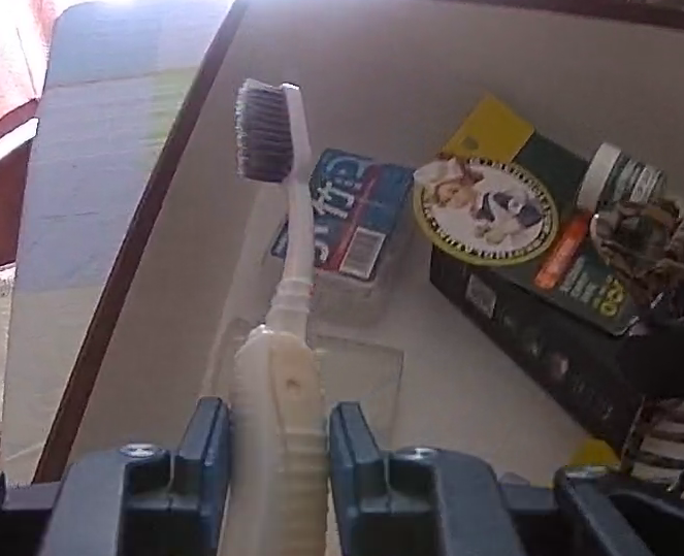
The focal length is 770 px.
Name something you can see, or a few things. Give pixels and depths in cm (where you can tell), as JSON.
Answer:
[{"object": "white toothbrush", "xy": [279, 409], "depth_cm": 14.8}, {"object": "white box", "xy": [507, 19], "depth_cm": 34.0}, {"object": "clip", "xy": [661, 246]}]

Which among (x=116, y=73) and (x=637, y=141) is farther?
(x=116, y=73)

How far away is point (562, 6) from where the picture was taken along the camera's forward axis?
13.11 inches

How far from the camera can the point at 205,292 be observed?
1.044ft

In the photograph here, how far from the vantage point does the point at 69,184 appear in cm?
41.4

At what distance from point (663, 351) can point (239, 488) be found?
94mm

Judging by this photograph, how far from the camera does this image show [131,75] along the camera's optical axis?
47.7 cm

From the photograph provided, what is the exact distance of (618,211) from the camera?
320 mm

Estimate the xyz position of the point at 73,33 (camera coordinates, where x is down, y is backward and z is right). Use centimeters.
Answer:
(-17.6, -51.2, -19.3)

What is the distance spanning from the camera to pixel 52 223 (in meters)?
0.396

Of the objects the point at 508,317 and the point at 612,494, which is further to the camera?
the point at 508,317

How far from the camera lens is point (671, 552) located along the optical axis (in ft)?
0.272

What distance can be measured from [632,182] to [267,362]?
0.709 ft

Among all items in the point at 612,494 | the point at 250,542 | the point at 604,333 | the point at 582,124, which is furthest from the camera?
the point at 582,124

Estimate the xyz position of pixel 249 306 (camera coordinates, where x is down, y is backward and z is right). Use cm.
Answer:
(1.4, -35.9, -4.3)

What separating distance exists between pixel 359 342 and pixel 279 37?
0.152m

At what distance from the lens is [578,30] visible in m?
0.339

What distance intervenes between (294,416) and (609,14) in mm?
272
